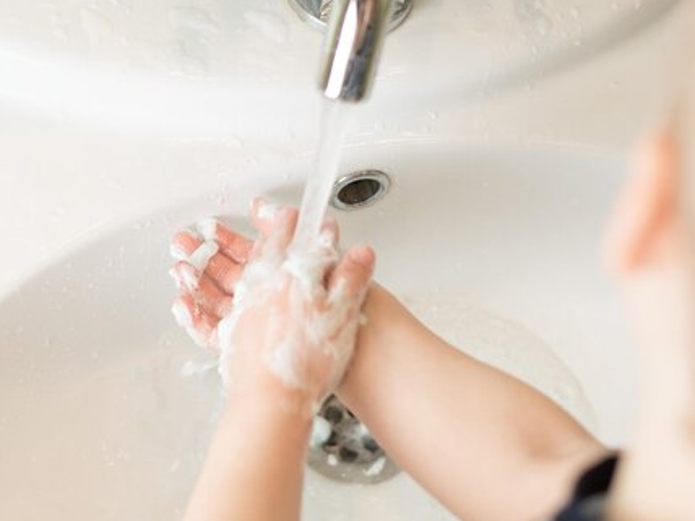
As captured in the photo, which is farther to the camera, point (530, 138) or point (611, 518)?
point (530, 138)

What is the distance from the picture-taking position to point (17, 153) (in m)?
0.69

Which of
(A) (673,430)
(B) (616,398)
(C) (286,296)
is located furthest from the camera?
(B) (616,398)

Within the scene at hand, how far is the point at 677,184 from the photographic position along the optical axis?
36cm

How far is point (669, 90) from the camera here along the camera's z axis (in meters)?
0.39

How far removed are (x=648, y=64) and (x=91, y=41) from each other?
327 millimetres

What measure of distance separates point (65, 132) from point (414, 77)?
201mm

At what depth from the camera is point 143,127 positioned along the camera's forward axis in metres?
0.71

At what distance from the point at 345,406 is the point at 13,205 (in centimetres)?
23

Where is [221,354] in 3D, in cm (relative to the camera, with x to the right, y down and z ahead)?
(-7, 5, 69)

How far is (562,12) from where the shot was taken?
2.42 ft

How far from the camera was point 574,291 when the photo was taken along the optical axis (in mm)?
806

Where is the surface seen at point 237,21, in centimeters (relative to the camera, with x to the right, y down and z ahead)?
(-6, -14, 72)

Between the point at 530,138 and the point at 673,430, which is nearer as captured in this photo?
the point at 673,430

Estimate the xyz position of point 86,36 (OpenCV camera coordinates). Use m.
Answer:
(-0.15, -0.13, 0.71)

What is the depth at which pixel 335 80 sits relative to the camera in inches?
22.0

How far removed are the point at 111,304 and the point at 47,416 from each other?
0.24ft

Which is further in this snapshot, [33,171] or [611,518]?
[33,171]

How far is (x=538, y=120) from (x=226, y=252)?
20 centimetres

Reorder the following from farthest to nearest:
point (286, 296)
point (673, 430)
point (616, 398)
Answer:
point (616, 398) > point (286, 296) > point (673, 430)

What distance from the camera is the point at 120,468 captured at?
2.36 feet

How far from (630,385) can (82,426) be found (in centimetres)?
34

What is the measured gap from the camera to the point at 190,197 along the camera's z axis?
0.69m
